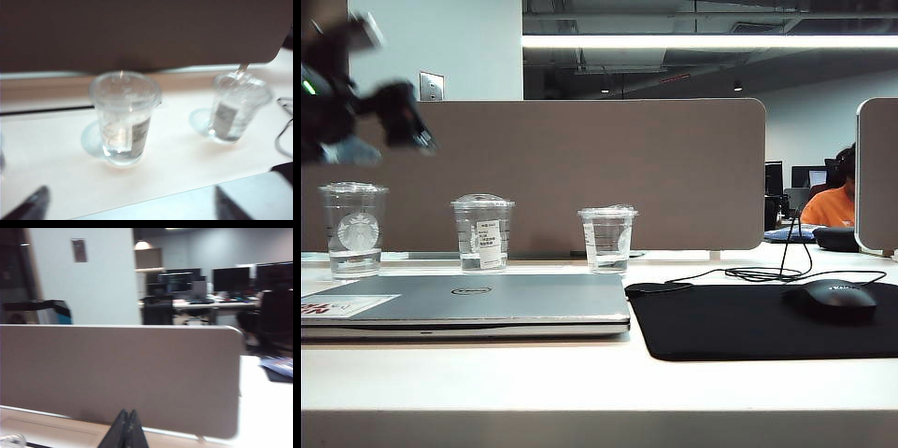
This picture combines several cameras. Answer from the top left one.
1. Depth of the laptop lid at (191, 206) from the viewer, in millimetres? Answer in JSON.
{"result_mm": 257}
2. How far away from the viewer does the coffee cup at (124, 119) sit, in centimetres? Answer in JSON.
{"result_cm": 25.2}
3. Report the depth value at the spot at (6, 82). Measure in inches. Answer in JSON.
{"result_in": 19.1}
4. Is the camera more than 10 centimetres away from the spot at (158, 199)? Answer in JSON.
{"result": true}
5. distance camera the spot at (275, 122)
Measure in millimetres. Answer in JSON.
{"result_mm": 457}
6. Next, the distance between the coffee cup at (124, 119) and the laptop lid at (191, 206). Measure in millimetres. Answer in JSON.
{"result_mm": 136}
